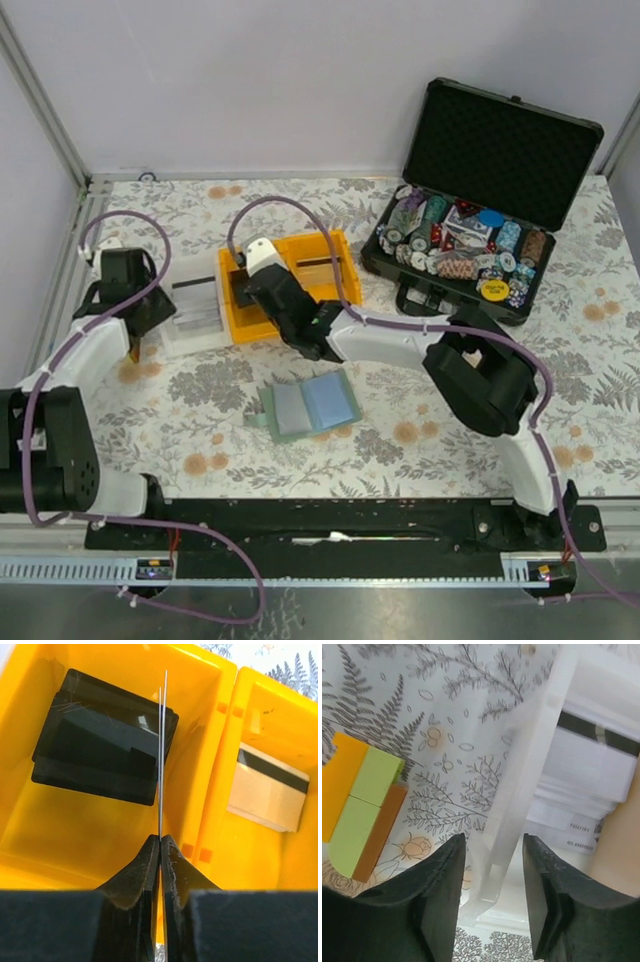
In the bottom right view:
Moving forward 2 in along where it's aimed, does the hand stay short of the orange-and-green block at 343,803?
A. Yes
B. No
B. No
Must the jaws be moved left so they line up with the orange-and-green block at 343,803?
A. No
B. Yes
B. Yes
